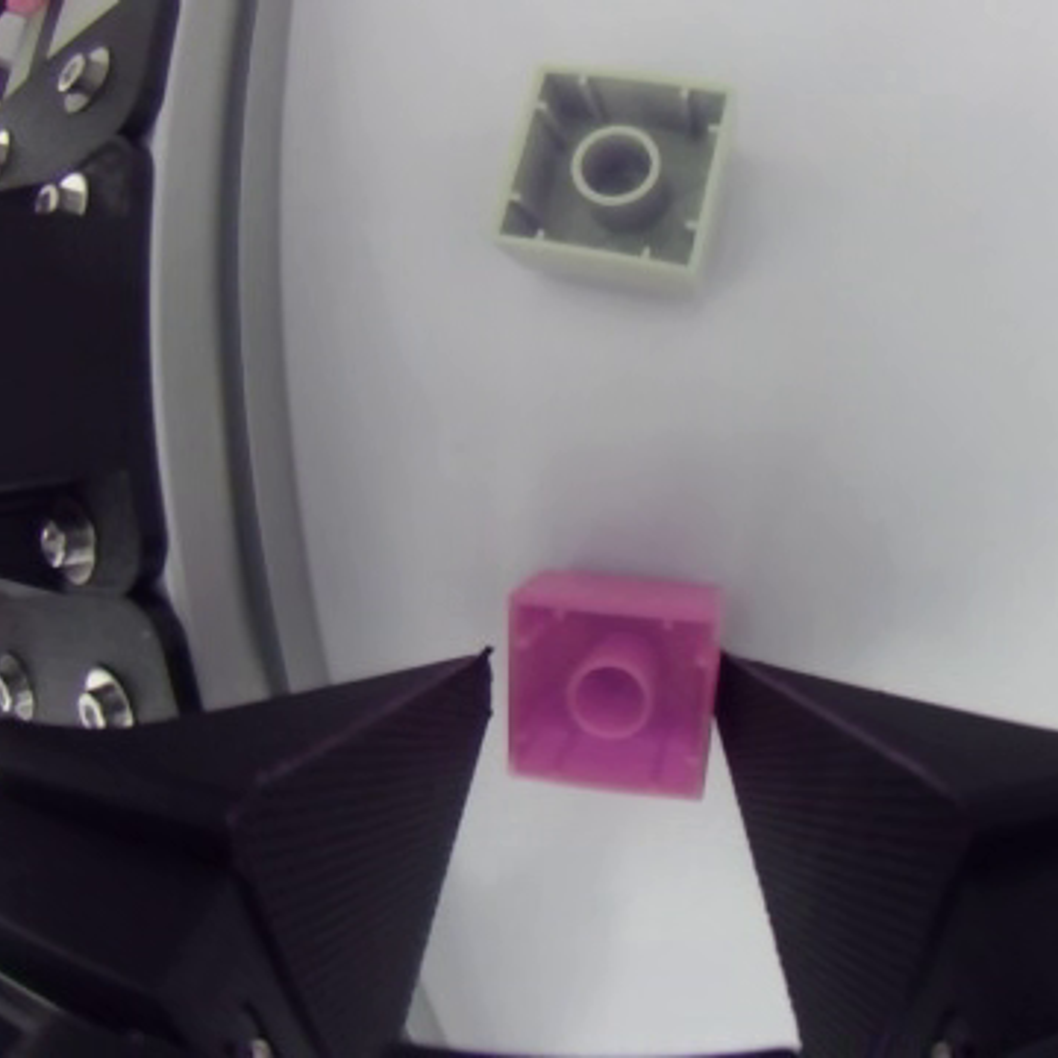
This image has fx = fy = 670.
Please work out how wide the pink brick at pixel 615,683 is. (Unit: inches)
Approx. 1.4 in
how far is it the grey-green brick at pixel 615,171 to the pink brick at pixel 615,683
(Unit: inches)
Approx. 3.4 in
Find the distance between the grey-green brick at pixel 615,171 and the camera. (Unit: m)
Approx. 0.097 m
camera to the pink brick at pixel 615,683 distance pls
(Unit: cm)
Approx. 11.4 cm
